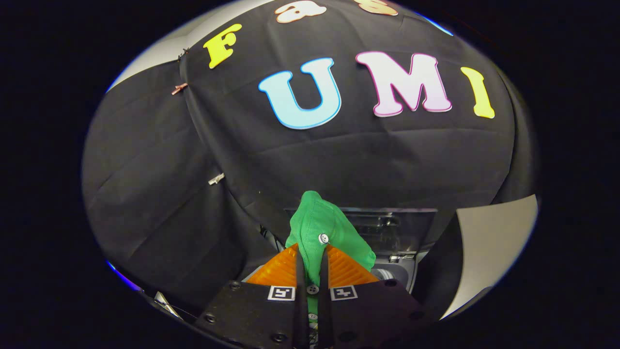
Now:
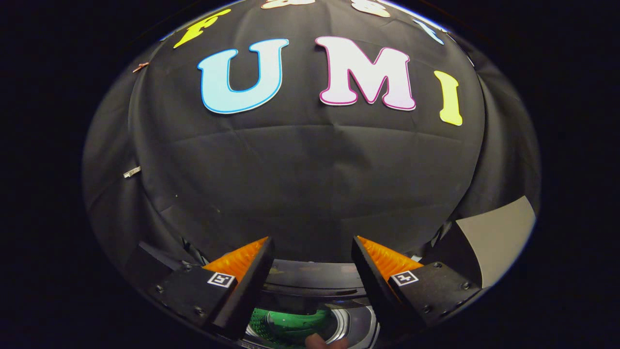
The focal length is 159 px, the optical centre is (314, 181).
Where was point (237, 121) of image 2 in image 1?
[311, 133]
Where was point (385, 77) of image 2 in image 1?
[422, 85]
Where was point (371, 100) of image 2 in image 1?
[413, 107]
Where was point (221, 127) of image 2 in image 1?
[299, 138]
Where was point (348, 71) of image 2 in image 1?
[391, 85]
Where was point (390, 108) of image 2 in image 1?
[430, 112]
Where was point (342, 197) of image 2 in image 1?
[399, 186]
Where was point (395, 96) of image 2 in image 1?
[433, 100]
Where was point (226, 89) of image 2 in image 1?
[297, 108]
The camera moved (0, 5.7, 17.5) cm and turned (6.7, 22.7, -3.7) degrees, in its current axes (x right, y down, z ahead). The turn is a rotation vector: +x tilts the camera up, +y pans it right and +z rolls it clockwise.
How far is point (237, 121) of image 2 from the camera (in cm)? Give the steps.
Match in image 1: (311, 133)
Lens distortion: too large to triangulate
Estimated depth ≈ 42.2 cm
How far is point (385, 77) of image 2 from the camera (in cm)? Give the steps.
Match in image 1: (422, 85)
Lens distortion: too large to triangulate
Estimated depth ≈ 37.5 cm
